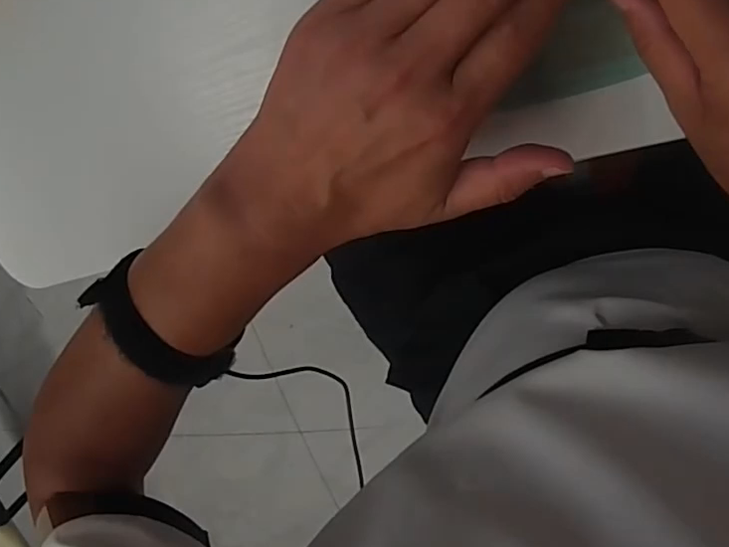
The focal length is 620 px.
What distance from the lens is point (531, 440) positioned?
0.27m

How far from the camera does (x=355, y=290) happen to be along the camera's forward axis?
0.56 meters

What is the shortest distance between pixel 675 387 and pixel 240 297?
7.66 inches

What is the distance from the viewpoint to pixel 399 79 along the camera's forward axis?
205mm

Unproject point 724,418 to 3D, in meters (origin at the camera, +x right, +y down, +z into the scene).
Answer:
(0.149, 0.066, 0.223)

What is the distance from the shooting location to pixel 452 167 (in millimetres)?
231

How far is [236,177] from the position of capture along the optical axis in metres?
0.24

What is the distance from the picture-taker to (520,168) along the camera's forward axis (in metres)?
0.22

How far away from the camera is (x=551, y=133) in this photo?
275mm

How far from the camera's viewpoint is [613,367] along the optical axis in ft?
0.88

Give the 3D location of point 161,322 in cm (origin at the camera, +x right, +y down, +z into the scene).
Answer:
(-9.0, 2.2, 26.0)

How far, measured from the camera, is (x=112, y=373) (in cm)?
26.9

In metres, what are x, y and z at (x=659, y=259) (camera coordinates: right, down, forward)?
(0.186, -0.007, 0.358)
